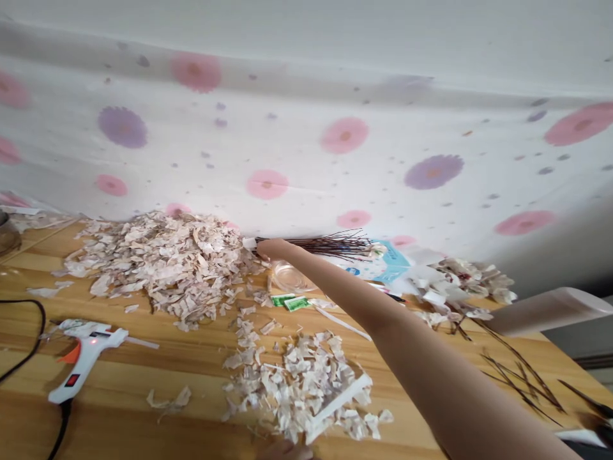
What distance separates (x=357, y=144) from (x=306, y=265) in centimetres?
31.1

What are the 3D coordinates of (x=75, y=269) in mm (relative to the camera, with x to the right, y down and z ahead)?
(-488, 116, 319)

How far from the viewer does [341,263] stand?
0.525m

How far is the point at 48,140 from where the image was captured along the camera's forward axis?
0.915 feet

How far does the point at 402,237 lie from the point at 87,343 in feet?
2.385

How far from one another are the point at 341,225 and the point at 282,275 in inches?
9.00

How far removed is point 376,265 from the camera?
1.772 ft

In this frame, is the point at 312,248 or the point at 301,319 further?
the point at 312,248

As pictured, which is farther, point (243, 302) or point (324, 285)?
point (243, 302)

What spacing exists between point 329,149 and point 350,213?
0.213 meters

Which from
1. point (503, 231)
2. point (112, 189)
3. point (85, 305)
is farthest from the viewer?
point (503, 231)

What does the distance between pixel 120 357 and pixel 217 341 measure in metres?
0.147

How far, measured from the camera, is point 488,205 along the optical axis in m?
0.576

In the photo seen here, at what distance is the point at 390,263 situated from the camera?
0.555 m

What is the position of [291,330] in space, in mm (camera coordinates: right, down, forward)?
(-31, 253, 398)

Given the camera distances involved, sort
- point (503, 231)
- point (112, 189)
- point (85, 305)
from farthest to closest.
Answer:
point (503, 231) → point (112, 189) → point (85, 305)

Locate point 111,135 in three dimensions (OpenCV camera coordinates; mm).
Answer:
(-371, -246, 299)

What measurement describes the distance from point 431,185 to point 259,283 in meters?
0.462

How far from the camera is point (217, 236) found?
46.3cm

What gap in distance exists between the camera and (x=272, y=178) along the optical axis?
0.433 m

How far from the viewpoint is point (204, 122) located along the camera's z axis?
320 millimetres

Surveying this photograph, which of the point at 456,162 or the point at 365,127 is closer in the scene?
the point at 365,127

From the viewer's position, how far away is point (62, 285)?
28.9 cm
